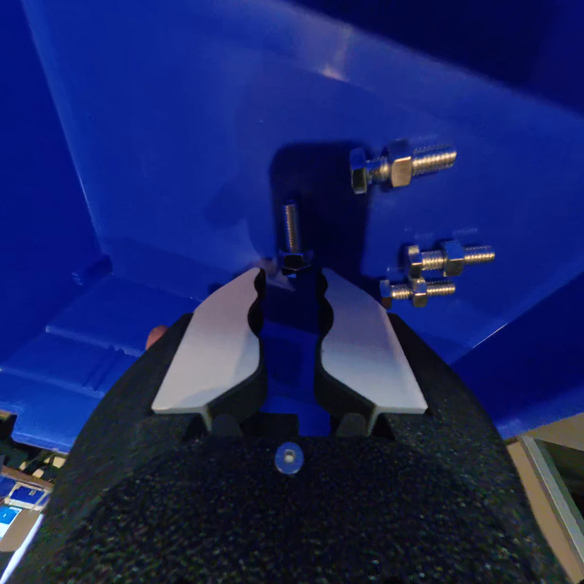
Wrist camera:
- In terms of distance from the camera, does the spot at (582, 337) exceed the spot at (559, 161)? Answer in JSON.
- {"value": true}
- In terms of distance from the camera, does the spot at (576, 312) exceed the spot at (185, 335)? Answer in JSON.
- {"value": true}
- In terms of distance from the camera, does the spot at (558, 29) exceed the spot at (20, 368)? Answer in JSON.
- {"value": false}
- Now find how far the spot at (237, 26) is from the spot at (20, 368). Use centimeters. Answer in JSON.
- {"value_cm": 18.3}
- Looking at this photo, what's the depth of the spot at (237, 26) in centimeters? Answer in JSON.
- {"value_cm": 8.5}
